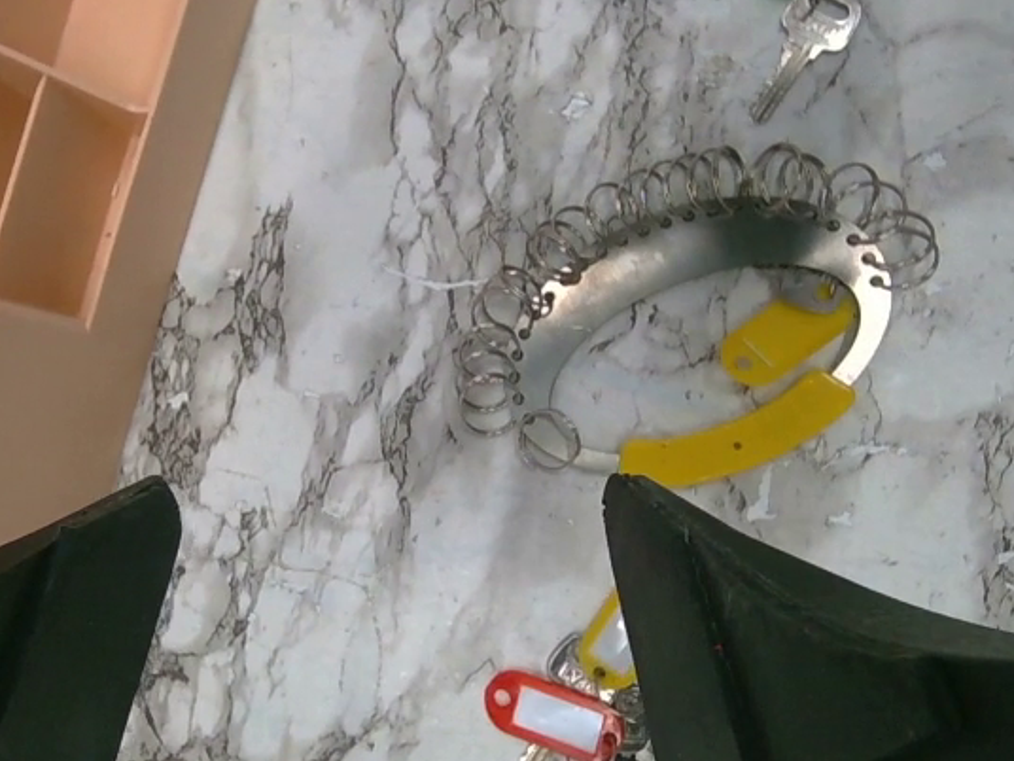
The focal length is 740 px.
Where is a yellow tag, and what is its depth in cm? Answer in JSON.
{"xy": [784, 334], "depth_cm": 25.1}
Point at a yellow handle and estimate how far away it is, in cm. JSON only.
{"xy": [750, 442], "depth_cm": 25.0}
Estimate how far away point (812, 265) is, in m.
0.253
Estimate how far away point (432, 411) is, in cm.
27.9
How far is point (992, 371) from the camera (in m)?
0.242
